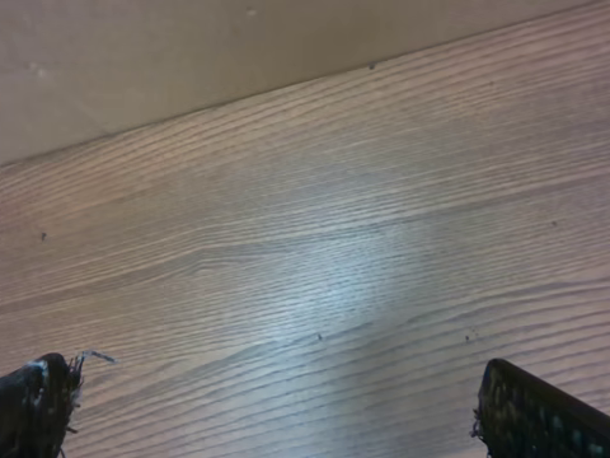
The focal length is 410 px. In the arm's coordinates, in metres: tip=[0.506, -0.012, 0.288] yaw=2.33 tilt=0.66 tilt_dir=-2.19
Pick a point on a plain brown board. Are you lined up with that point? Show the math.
Plain brown board: at (15, 78)
Going straight down, the gripper lands at: (330, 332)
Error right in the image: about -0.266 m
Error up in the image: about 0.215 m
Image right, in the arm's axes = (cos(yaw), sin(yaw)) = (cos(2.33), sin(2.33)) = (-0.688, 0.725)
Image up, in the arm's axes = (-sin(yaw), cos(yaw)) = (-0.725, -0.688)
Move = error right * image right + error up * image up = -0.266 * (-0.688, 0.725) + 0.215 * (-0.725, -0.688) = (0.027, -0.341) m
New position = tip + move = (0.506, -0.012) + (0.027, -0.341) = (0.533, -0.353) m
Distance to move = sqrt(0.027^2 + (-0.341)^2) = 0.342 m
Lined up (within 0.02 m)? 0.342 >= 0.02, so no
